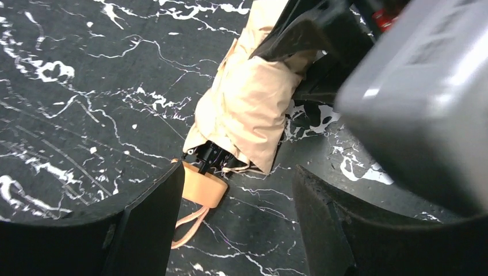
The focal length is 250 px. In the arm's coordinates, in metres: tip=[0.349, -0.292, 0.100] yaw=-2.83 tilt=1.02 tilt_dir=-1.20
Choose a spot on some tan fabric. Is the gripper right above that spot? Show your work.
Tan fabric: at (241, 106)
Going straight down, the gripper lands at: (244, 171)
Gap right in the picture ≈ 0.001 m
Gap up in the picture ≈ 0.045 m
Picture right, in the arm's axes = (cos(yaw), sin(yaw)) = (cos(-2.83), sin(-2.83)) = (-0.952, -0.307)
Picture up, in the arm's axes = (-sin(yaw), cos(yaw)) = (0.307, -0.952)
Move = gap right * picture right + gap up * picture up = 0.001 * (-0.952, -0.307) + 0.045 * (0.307, -0.952) = (0.013, -0.043) m
Target = tip + move = (0.349, -0.292) + (0.013, -0.043) = (0.362, -0.335) m
Distance to move = sqrt(0.013^2 + (-0.043)^2) = 0.045 m
Lined up (within 0.02 m)? 0.045 >= 0.02, so no
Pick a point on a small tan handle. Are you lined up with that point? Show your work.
Small tan handle: at (205, 188)
Going straight down, the gripper lands at: (244, 171)
Gap right in the picture ≈ -0.031 m
Gap up in the picture ≈ -0.013 m
Picture right, in the arm's axes = (cos(yaw), sin(yaw)) = (cos(-2.83), sin(-2.83)) = (-0.952, -0.307)
Picture up, in the arm's axes = (-sin(yaw), cos(yaw)) = (0.307, -0.952)
Move = gap right * picture right + gap up * picture up = -0.031 * (-0.952, -0.307) + (-0.013) * (0.307, -0.952) = (0.026, 0.022) m
Target = tip + move = (0.349, -0.292) + (0.026, 0.022) = (0.375, -0.270) m
Distance to move = sqrt(0.026^2 + 0.022^2) = 0.034 m
Lined up (within 0.02 m)? 0.034 >= 0.02, so no
